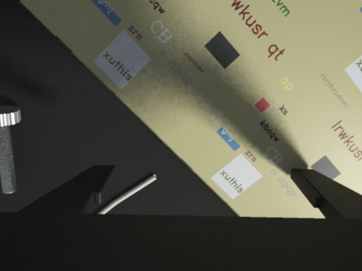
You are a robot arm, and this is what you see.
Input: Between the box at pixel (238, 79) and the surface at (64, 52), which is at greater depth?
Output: surface at (64, 52)
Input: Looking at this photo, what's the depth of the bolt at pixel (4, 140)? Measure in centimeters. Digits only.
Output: 16.6
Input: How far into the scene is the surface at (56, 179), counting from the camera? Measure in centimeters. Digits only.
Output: 18.7
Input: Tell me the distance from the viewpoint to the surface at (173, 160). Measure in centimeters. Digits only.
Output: 18.2
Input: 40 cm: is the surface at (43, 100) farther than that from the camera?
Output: No.
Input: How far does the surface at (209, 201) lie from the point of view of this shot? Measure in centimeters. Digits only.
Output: 19.1
